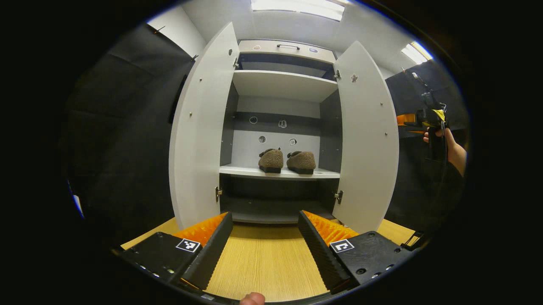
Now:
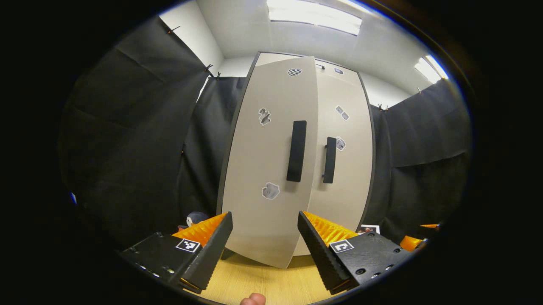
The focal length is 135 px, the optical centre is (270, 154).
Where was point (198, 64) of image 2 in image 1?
[184, 56]
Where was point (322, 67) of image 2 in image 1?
[297, 47]
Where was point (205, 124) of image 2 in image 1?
hidden
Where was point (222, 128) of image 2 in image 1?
hidden
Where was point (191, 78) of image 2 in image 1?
[178, 69]
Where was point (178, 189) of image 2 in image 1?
hidden
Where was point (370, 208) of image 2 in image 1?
hidden
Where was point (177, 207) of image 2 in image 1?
hidden
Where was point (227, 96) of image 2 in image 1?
hidden
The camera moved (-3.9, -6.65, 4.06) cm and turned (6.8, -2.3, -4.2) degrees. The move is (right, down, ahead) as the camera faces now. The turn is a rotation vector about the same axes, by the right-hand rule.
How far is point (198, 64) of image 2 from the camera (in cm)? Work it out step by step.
In image 1: (184, 56)
Lens distortion: too large to triangulate
Depth ≈ 76.0 cm
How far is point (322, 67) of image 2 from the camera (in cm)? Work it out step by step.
In image 1: (297, 47)
Lens distortion: too large to triangulate
Depth ≈ 45.1 cm
